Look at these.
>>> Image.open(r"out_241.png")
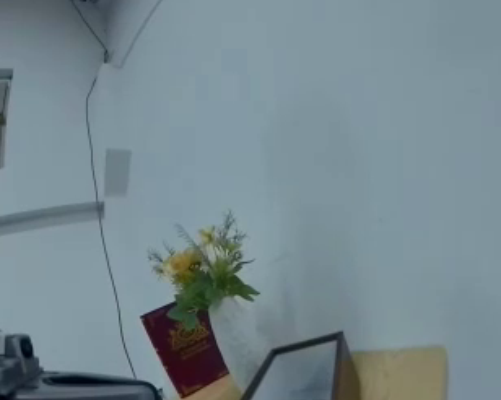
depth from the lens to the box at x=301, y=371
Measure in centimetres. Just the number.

31.0

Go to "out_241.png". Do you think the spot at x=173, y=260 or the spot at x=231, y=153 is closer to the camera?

spot at x=173, y=260

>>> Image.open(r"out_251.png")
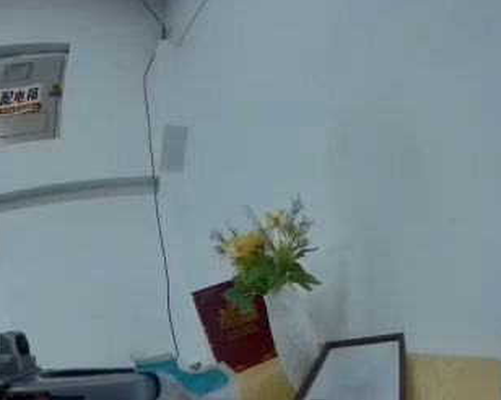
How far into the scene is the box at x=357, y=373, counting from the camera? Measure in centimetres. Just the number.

23.0

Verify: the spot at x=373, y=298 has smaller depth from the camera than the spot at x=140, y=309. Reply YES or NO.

YES

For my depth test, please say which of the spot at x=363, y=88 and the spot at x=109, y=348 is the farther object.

spot at x=109, y=348

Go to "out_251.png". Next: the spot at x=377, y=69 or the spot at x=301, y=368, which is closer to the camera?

spot at x=301, y=368

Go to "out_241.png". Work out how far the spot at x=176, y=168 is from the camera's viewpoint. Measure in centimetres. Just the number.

81.1

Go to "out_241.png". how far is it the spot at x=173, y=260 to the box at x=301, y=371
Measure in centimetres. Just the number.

26.7

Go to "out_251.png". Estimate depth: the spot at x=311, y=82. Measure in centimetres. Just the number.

55.5

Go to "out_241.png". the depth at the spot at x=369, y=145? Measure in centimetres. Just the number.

39.2

